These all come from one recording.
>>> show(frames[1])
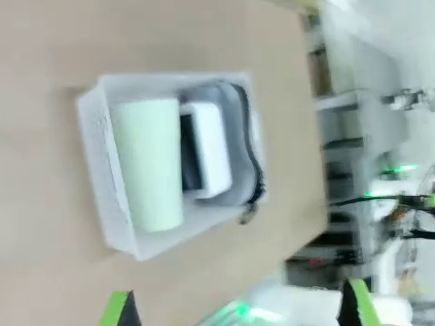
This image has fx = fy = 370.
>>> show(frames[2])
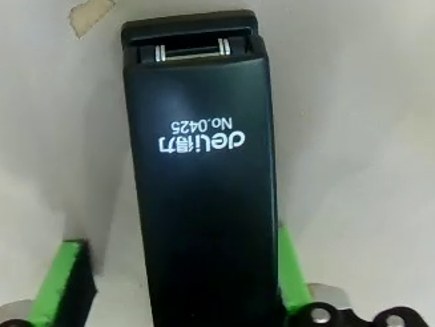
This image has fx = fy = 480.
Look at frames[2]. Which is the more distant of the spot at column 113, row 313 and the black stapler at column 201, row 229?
The spot at column 113, row 313

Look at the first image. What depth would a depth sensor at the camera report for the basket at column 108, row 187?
432 mm

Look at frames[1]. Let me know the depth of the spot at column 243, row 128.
547 mm

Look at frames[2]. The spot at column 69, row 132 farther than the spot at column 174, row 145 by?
30 mm

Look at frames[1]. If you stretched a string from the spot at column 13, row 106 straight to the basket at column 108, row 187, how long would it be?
149 mm

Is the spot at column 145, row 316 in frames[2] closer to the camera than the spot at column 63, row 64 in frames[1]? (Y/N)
Y

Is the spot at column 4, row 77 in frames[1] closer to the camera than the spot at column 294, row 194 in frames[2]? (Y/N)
N

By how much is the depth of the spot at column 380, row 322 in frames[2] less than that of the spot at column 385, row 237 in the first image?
2039 mm

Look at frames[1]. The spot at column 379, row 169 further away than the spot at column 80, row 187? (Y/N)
Y

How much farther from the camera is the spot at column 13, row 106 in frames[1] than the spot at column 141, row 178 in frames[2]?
276 mm

